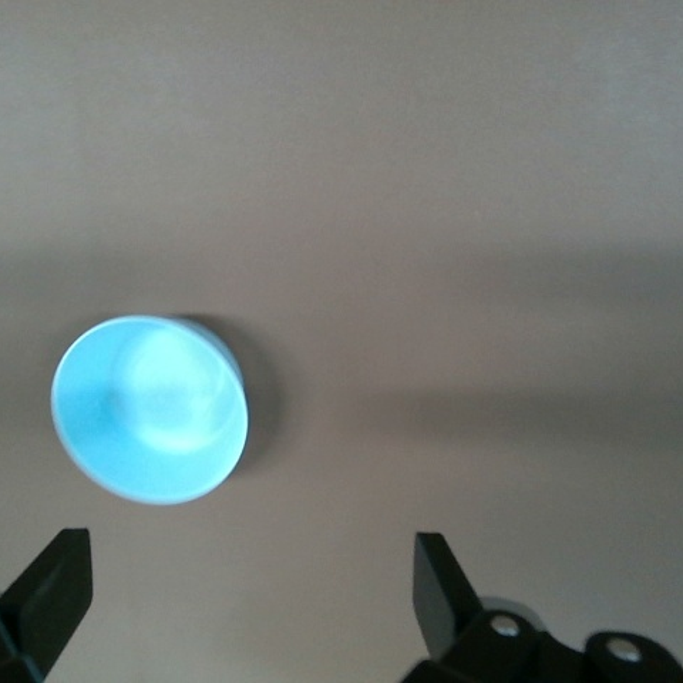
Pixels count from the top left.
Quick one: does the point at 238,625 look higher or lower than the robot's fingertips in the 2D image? In the 2D image, the point at 238,625 appears lower than the robot's fingertips.
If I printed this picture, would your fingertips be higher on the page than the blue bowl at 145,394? No.
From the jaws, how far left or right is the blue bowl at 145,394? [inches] That's 3.4 inches left.
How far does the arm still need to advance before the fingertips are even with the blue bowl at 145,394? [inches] That'd be 8.1 inches.
